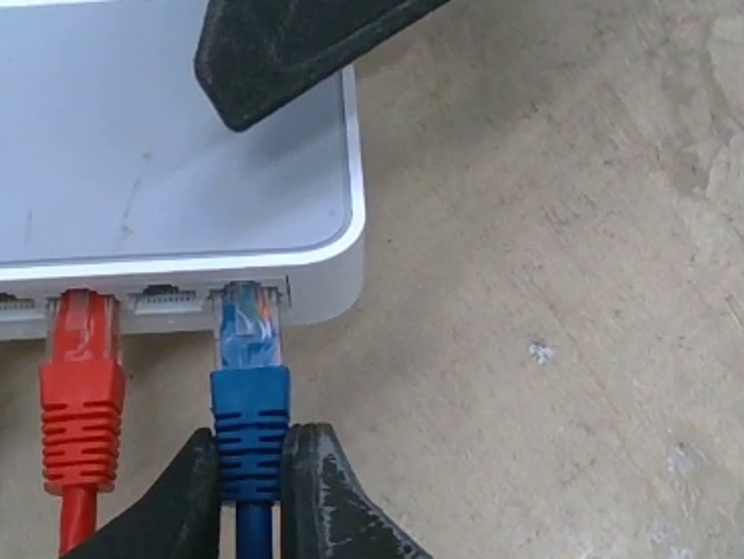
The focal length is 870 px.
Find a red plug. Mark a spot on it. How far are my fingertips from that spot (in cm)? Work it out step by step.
Where the fingertips would meet: at (266, 441), depth ≈ 14.8 cm
Red plug: at (83, 382), depth ≈ 14.2 cm
Forward = object depth - fingertip depth = 14.2 - 14.8 = -0.6 cm
Right of the fingertips ≈ -3.0 cm
Down from the fingertips ≈ -1.1 cm
Distance = sqrt(forward^2 + right^2 + down^2) = sqrt((-0.6)^2 + (-3.0)^2 + (-1.1)^2) = 3.3 cm
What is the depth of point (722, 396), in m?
0.228
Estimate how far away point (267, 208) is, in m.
0.145
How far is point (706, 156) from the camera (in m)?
0.259
